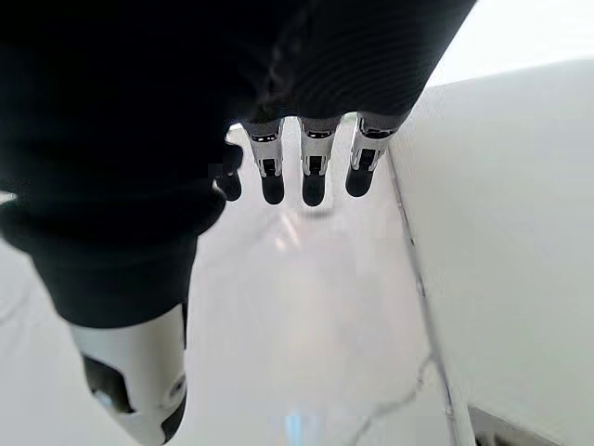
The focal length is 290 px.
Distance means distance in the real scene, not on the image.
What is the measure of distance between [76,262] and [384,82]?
94 mm

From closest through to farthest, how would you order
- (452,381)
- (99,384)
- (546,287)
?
(99,384), (546,287), (452,381)

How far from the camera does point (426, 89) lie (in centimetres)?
62.6

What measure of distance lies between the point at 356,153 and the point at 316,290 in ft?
1.597

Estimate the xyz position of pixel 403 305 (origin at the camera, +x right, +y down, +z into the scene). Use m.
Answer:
(0.242, 0.135, 0.589)

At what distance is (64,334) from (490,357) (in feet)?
2.524

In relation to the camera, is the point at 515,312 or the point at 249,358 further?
the point at 249,358

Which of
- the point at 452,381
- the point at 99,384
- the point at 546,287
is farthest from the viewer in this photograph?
the point at 452,381

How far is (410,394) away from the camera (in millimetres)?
538

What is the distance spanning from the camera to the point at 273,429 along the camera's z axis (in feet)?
1.839

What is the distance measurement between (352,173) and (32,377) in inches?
29.08

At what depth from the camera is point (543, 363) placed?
0.327m

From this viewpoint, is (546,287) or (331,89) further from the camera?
(546,287)

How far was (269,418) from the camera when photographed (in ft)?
1.865

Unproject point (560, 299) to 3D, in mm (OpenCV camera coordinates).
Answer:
(294, 65, 309)

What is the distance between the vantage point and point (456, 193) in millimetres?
526

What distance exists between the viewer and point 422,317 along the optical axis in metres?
0.575

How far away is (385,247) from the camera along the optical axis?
0.633 metres

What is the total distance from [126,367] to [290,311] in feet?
1.899

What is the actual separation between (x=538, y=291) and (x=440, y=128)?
36.3 cm

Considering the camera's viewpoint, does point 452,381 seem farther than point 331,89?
Yes

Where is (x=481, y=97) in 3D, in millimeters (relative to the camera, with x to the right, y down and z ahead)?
(301, -214, 444)

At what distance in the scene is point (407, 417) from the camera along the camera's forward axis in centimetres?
52.8
